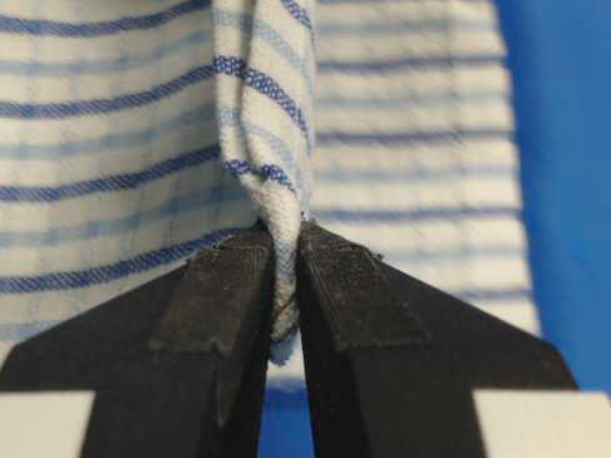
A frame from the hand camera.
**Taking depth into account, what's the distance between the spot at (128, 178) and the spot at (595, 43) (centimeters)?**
~16 cm

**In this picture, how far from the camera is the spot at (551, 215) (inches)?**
~10 in

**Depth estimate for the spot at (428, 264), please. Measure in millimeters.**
~238 mm

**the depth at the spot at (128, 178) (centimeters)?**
~24 cm

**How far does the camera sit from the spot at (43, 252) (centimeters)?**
~23 cm

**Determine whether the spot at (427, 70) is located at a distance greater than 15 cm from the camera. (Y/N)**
Y

